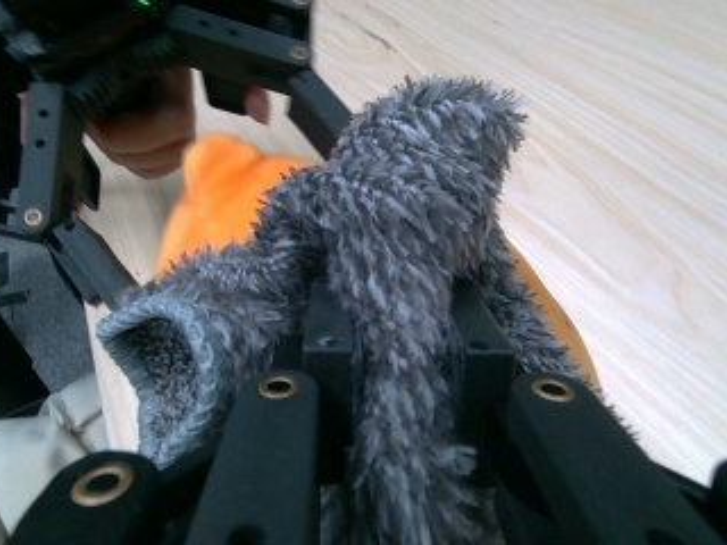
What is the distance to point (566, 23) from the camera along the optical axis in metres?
0.37

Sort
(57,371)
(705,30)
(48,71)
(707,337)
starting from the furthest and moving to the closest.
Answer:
(57,371) > (705,30) > (707,337) > (48,71)

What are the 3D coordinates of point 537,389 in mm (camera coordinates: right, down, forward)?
(25, 17, 71)

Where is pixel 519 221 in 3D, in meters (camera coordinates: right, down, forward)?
(0.078, -0.026, 0.253)

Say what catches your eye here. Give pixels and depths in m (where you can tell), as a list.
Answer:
- orange toy (221, 205)
- cloth (403, 262): 0.079 m

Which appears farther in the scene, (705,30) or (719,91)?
(705,30)

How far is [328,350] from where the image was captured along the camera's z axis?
0.07 meters

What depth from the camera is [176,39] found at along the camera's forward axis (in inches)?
6.52

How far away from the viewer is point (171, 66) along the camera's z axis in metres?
0.17

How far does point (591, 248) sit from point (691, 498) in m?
0.19

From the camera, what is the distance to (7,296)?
4.191 feet

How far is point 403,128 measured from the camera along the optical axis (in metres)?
0.08

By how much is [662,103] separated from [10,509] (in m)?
0.45

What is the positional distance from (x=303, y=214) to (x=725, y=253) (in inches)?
8.67

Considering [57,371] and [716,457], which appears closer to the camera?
[716,457]

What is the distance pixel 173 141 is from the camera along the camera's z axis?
0.20 meters

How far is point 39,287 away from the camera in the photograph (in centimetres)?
128.6
